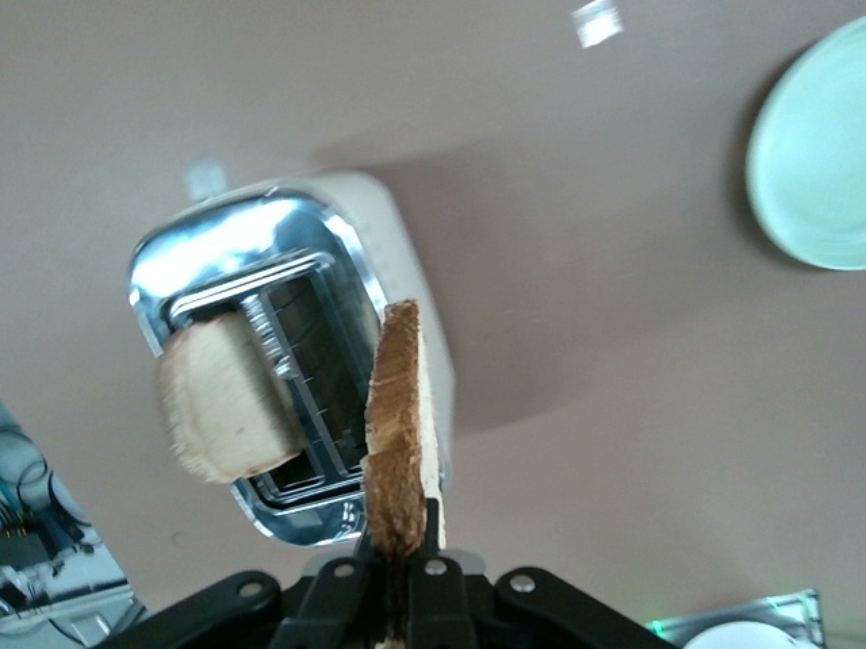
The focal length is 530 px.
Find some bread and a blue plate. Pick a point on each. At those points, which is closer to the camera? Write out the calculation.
Bread: pixel (230, 418), depth ≈ 30.8 cm
Blue plate: pixel (807, 148), depth ≈ 43.2 cm
Compare the depths: 30.8 < 43.2
Closer to the camera: bread
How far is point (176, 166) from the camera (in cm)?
46.8
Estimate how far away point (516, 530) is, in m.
0.585
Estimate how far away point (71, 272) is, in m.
0.506
